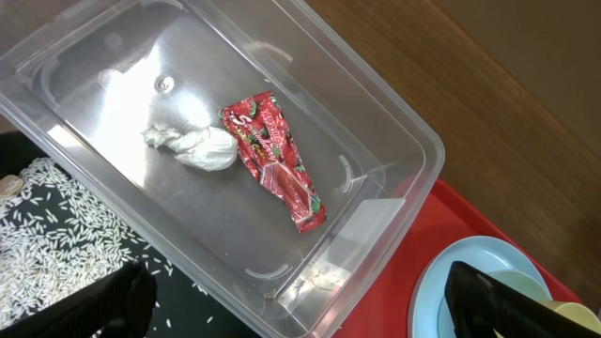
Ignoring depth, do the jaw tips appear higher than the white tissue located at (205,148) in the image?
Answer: no
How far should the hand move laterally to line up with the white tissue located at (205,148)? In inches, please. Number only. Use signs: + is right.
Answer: -3
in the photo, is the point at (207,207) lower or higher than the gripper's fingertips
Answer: higher
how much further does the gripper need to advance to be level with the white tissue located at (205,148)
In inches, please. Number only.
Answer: 6
